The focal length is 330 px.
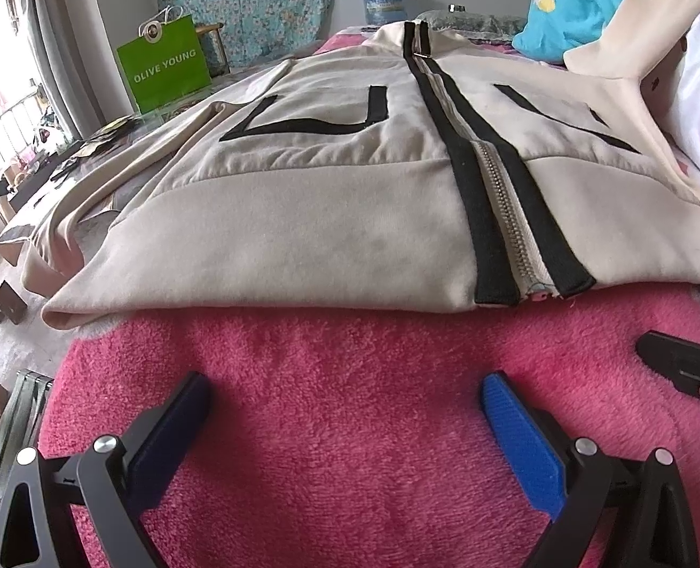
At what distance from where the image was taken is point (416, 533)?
0.07 metres

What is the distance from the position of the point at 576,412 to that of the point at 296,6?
6.871ft

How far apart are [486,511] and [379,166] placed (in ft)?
0.45

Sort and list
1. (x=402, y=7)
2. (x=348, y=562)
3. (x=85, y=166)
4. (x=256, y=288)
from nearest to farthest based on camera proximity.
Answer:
(x=348, y=562), (x=256, y=288), (x=85, y=166), (x=402, y=7)

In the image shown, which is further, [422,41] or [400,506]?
[422,41]

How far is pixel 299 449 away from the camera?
0.09 m

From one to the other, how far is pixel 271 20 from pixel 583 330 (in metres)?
2.11

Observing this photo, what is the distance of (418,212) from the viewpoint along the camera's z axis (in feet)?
0.40

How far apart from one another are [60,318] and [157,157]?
0.18 metres

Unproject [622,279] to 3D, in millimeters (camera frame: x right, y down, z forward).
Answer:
(104, -2, 94)

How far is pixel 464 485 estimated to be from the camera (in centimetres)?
7.4

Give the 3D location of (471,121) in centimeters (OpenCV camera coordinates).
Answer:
(7.3, -9.7, 17.0)

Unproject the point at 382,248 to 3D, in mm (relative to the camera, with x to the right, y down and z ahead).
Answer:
(11, -12, 114)

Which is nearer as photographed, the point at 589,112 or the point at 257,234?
the point at 257,234

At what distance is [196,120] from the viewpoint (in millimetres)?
252

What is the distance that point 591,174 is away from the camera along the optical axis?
0.402 ft

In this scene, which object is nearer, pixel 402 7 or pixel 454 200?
pixel 454 200

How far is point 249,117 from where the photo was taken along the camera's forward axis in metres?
0.20

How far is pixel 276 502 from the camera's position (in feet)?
0.24

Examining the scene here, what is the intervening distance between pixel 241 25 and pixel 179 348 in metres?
2.13

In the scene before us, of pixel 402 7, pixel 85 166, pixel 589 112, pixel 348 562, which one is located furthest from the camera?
pixel 402 7

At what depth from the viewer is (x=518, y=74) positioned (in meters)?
0.25
